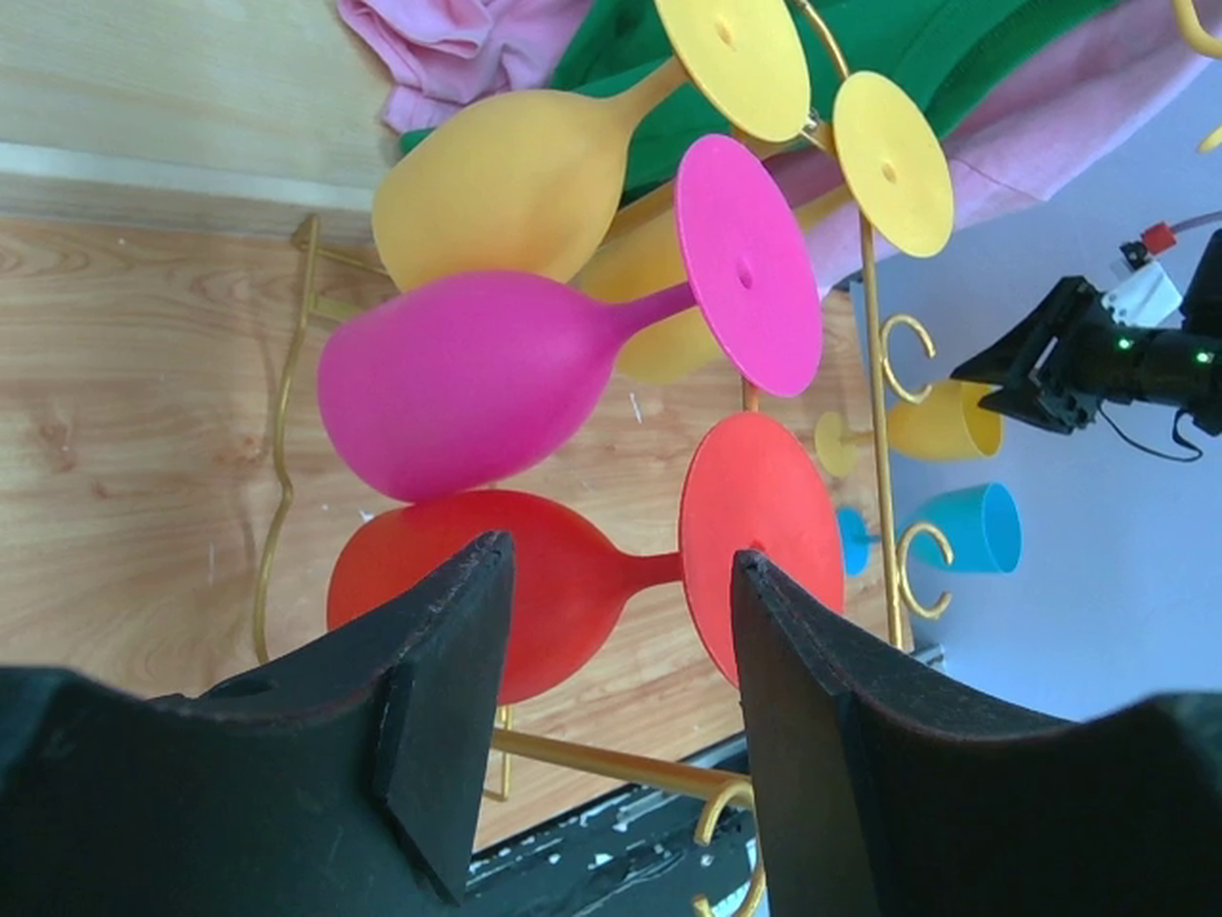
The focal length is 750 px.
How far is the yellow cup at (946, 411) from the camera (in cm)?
71.2
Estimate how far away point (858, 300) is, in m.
0.90
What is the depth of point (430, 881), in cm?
9.1
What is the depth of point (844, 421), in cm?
84.1
